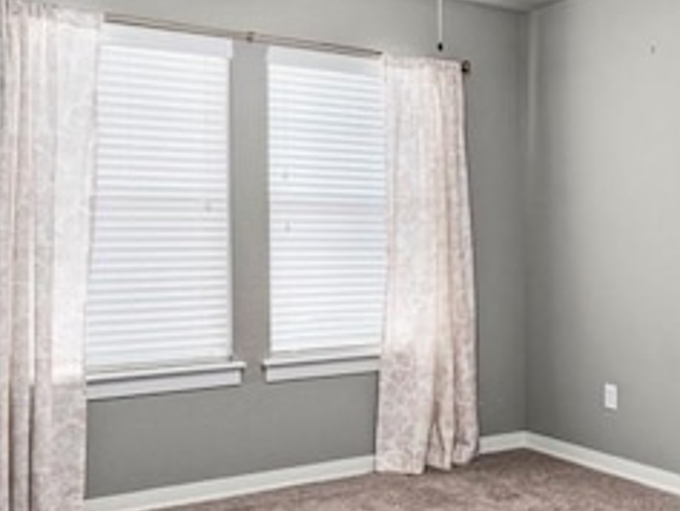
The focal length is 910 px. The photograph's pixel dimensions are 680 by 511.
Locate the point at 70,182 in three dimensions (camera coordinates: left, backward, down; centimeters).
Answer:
(111, -389, -31)

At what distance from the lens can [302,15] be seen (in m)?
4.50

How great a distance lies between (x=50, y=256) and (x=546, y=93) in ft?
9.11

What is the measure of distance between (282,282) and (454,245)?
0.96m

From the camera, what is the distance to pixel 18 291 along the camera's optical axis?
3.75m

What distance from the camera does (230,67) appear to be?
4332 millimetres

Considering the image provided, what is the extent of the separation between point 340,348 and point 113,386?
1.15 metres

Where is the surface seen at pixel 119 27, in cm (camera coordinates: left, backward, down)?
(96, -407, -101)

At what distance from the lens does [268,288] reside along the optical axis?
4448 mm

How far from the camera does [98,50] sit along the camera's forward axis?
395cm

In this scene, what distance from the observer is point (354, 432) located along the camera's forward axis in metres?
4.66

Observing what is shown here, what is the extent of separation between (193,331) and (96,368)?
0.46 metres

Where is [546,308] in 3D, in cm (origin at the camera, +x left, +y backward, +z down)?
(-116, -501, 29)

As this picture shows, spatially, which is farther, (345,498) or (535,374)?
(535,374)

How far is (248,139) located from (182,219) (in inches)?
19.8

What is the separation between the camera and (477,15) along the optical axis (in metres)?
5.01

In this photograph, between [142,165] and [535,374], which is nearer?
[142,165]

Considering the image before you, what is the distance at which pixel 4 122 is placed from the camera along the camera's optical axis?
148 inches

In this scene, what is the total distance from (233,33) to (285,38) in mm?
264

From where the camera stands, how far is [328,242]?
4.61 meters
